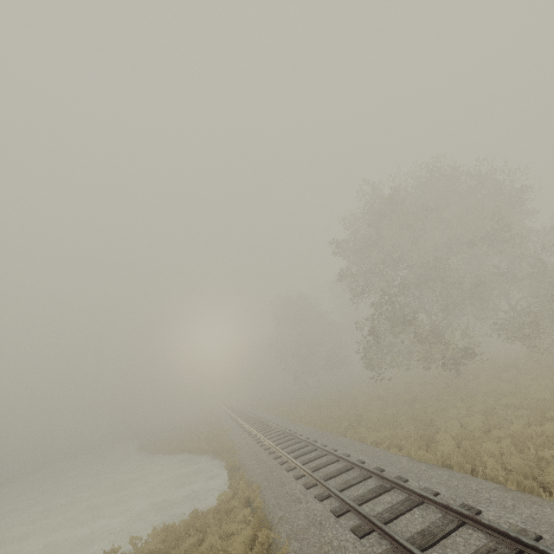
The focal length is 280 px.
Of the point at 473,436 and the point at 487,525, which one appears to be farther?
the point at 473,436

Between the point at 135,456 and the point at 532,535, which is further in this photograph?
the point at 135,456

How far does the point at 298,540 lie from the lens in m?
7.39

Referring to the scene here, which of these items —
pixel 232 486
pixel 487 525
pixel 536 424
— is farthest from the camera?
pixel 232 486

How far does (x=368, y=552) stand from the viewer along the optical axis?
5.99 meters

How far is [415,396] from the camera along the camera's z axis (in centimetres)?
1895

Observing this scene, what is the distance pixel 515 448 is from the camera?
920cm

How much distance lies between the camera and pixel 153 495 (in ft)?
57.6

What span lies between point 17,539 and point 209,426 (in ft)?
66.3

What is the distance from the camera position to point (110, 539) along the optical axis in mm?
12883

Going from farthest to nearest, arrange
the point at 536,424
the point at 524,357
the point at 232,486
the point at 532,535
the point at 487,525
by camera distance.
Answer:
1. the point at 524,357
2. the point at 232,486
3. the point at 536,424
4. the point at 487,525
5. the point at 532,535

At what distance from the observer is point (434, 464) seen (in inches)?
377

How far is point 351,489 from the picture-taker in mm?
8867

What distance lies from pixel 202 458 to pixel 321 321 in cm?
3226

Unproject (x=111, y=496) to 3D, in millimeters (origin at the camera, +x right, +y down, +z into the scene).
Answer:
(-12380, 16388, 20688)

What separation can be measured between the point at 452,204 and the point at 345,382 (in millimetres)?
29191

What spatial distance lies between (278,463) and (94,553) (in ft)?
28.0

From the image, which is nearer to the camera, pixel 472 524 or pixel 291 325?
pixel 472 524

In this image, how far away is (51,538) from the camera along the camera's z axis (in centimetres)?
1580
